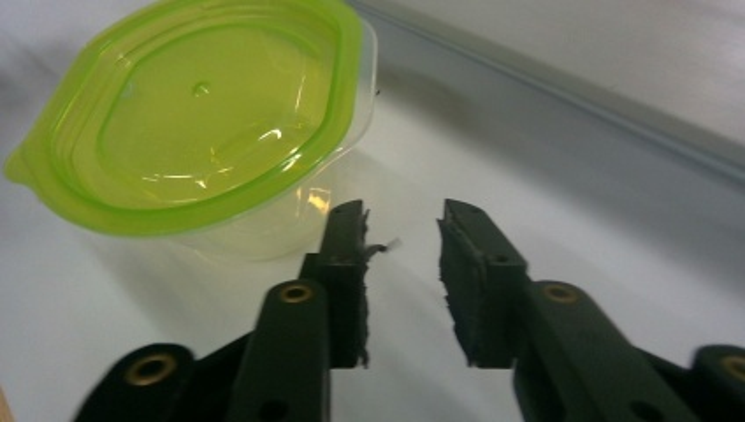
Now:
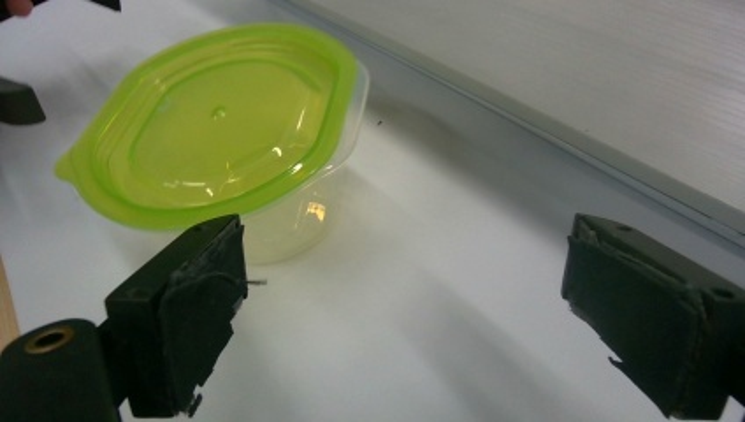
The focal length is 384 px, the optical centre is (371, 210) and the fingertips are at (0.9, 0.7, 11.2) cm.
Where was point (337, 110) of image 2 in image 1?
[345, 81]
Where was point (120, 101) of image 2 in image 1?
[76, 83]
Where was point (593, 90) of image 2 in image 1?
[614, 41]
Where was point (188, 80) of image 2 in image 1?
[159, 52]
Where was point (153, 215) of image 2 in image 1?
[135, 218]
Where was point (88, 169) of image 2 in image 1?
[47, 168]
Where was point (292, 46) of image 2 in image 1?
[281, 6]
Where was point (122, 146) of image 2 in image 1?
[86, 137]
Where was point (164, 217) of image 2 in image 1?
[148, 219]
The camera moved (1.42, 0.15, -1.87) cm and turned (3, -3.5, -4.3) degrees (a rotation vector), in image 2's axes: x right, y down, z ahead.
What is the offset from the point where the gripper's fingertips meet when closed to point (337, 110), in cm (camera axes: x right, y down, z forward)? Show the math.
In image 1: (345, 81)
Lens distortion: small
Corrected for the turn = (345, 81) rotated by (-3, 3.5, 4.3) degrees = (378, 102)
Shift in x = 378 − 337 = 41 px
Pixels from centre = 378 − 371 = 7 px
Depth = (focal length × move right − pixels from centre × move ahead) / shift = (384 × 1.42 − 7 × (-1.87)) / 41 = (545.28 − (-13.09)) / 41 = 558.37 / 41 = 13.6 cm
Right of the camera = (x − centre x) × depth / focal length = (337 − 371) × 13.6 / 384 = -1.2 cm
Down from the camera = (y − centre y) × depth / focal length = (110 − 210) × 13.6 / 384 = -3.5 cm
Offset = (right, down, depth) − fingertips = (-1.2, -3.5, 13.6) − (0.9, 0.7, 11.2) = (-2.1, -4.2, 2.4) cm
Between the fingers? no
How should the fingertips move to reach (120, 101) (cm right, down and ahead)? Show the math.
In image 1: (76, 83)
Lens distortion: small, but the point shifts too little to triangulate reliably
Depth ≈ 15.4 cm
Right of the camera = (x − centre x) × depth / focal length = (120 − 371) × 15.4 / 384 = -10.1 cm
Down from the camera = (y − centre y) × depth / focal length = (101 − 210) × 15.4 / 384 = -4.4 cm
Offset = (right, down, depth) − fingertips = (-10.1, -4.4, 15.4) − (0.9, 0.7, 11.2) = (-11.0, -5.1, 4.2) cm
Between the fingers? no
